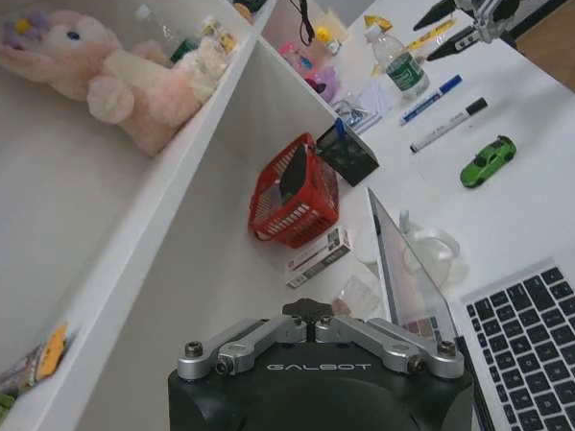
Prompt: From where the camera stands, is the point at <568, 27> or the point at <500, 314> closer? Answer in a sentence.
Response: Of the point at <568, 27> and the point at <500, 314>, nearest the camera position is the point at <500, 314>.

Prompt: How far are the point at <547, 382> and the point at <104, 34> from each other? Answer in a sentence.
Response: Going straight from the point at <547, 382> to the point at <104, 34> covers 0.721 m.

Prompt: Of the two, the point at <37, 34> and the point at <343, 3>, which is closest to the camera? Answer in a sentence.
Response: Between the point at <37, 34> and the point at <343, 3>, the lens is nearest to the point at <37, 34>.

